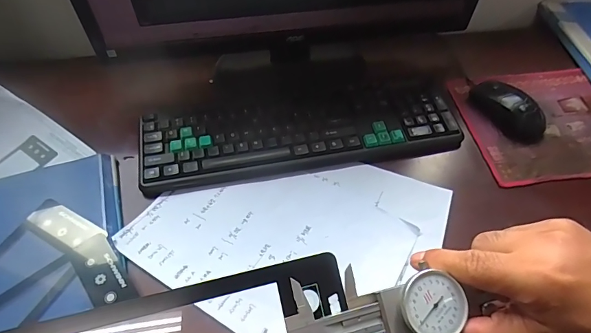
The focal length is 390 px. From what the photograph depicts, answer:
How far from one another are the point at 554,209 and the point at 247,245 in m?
0.390

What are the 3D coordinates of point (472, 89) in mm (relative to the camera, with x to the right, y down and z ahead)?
(273, -118, 603)

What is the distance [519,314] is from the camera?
0.805 feet

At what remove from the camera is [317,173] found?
516mm

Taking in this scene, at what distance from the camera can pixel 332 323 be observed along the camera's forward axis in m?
0.242

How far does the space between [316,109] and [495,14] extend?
0.598m

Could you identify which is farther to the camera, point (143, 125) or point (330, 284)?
point (143, 125)

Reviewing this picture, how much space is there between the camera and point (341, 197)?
0.495 m

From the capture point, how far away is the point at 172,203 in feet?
1.594

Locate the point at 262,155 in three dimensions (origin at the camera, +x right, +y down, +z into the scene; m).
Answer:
(-0.043, -0.015, 0.510)

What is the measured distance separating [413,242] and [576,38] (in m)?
0.510

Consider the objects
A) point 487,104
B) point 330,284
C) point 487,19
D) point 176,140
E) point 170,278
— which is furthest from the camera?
point 487,19

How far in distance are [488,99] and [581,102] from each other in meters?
0.161

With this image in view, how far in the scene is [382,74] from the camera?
23.75 inches

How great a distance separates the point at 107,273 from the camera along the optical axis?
41.2 centimetres

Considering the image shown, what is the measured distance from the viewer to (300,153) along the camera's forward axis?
0.512 meters

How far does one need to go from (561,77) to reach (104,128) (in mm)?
702

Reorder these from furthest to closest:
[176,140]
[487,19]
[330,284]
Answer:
[487,19] > [176,140] > [330,284]

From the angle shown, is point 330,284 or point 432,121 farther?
point 432,121

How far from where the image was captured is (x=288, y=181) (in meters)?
0.507

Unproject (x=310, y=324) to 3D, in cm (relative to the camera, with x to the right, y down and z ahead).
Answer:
(0.9, 9.6, 23.9)

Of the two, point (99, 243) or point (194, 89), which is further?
point (194, 89)

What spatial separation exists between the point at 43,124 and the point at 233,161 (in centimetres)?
26.6
